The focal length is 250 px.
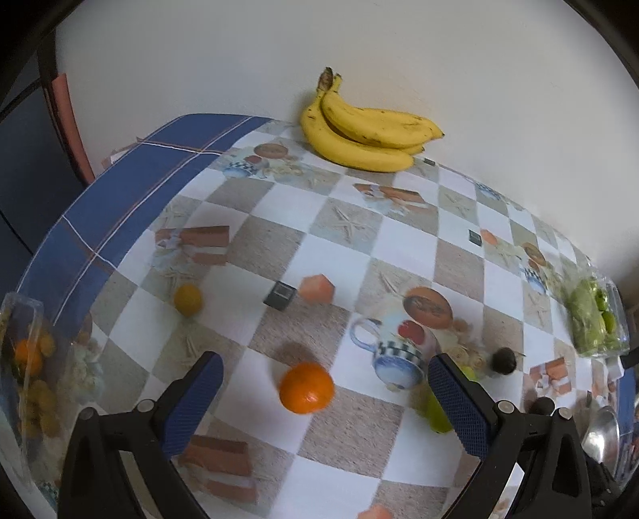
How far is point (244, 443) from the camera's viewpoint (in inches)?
5.22

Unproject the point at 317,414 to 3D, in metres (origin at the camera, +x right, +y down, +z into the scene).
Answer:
(-0.002, 0.110, 0.152)

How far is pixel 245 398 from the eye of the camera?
15.3 centimetres

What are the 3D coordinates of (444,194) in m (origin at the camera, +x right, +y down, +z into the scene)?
(0.178, -0.096, 0.315)

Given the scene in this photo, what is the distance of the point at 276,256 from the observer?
227 mm

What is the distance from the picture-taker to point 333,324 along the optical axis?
0.193 m

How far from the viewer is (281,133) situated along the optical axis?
377 mm

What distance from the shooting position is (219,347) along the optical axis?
17.4 centimetres

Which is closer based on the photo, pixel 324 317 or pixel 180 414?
pixel 180 414

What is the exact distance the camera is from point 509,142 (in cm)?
28.3

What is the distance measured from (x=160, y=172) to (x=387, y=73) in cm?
38.1

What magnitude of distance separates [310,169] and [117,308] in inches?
11.10

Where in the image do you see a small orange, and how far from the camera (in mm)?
[306, 387], 135 mm

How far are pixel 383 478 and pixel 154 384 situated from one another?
19.3 cm

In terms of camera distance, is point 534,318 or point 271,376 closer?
point 271,376

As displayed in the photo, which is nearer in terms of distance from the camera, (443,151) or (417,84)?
(417,84)

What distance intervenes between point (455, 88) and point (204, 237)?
407 mm

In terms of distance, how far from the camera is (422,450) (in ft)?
0.442
